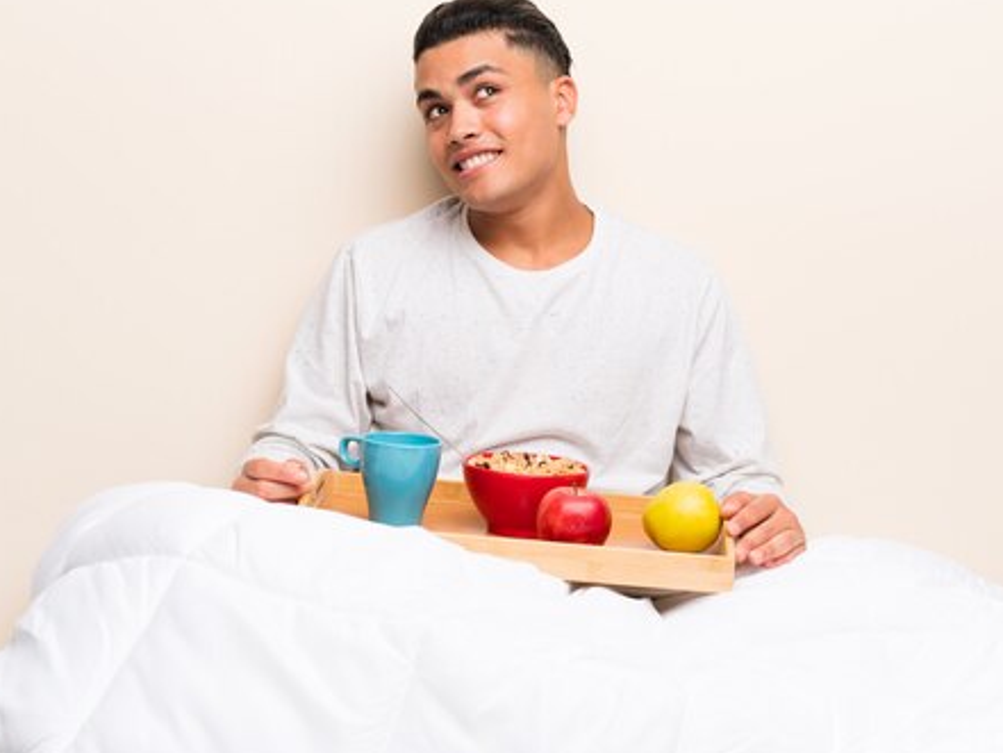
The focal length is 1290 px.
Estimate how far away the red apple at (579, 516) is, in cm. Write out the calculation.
Edge pixels: (537, 517), (612, 517)
Real span ≈ 8.3 cm
Span in the image = 612 − 537 = 75 px
Depth = focal length × real span ÷ span in the image = 1290 × 8.3 ÷ 75 = 142.8 cm
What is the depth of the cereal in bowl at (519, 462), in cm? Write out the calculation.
Edge pixels: (467, 458), (586, 467)
Real span ≈ 14.2 cm
Span in the image = √((586 − 467)² + (467 − 458)²) = 119 px
Depth = focal length × real span ÷ span in the image = 1290 × 14.2 ÷ 119 = 153.9 cm
